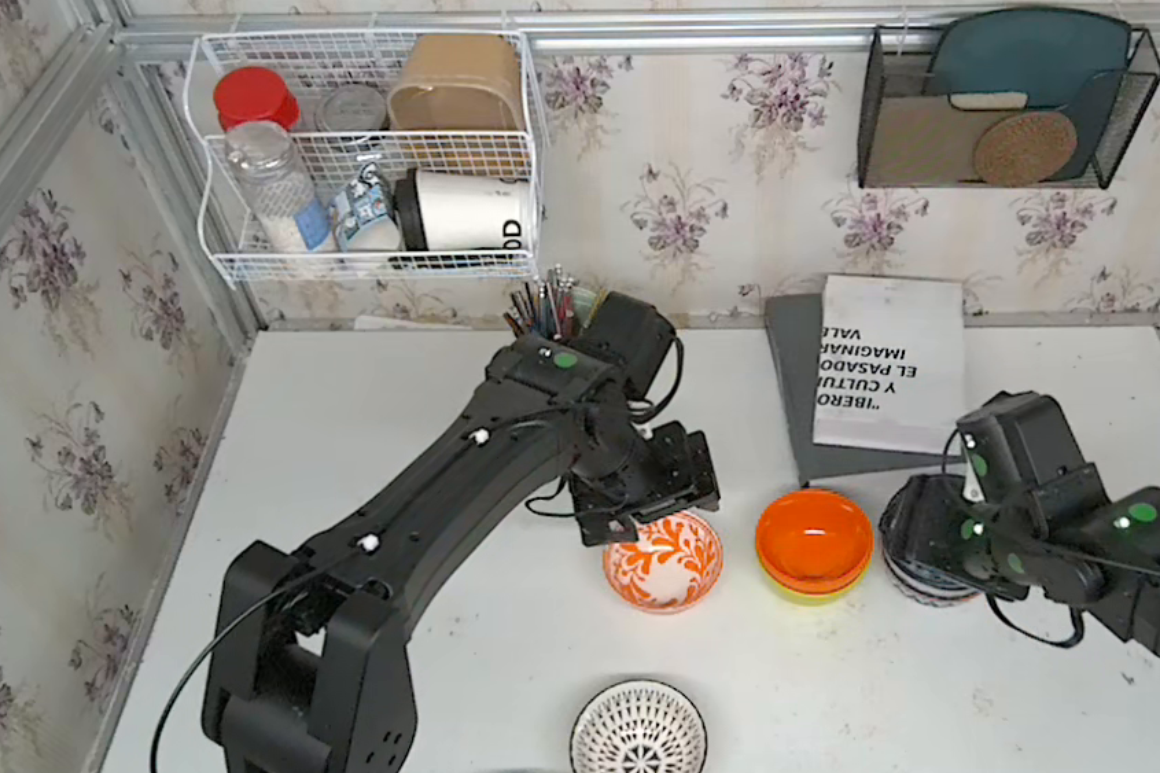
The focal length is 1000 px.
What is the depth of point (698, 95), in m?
1.049
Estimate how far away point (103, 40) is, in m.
0.932
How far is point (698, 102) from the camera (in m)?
1.062
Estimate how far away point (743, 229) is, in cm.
118.2
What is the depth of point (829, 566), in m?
0.957
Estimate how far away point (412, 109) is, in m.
0.913
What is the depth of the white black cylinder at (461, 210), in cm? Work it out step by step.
Edge pixels: (393, 210), (529, 210)
True size ≈ 12.3 cm
Size in the image = 529 - 393 = 136 px
Depth = focal length × true size / size in the image = 1000 × 12.3 / 136 = 90.4 cm
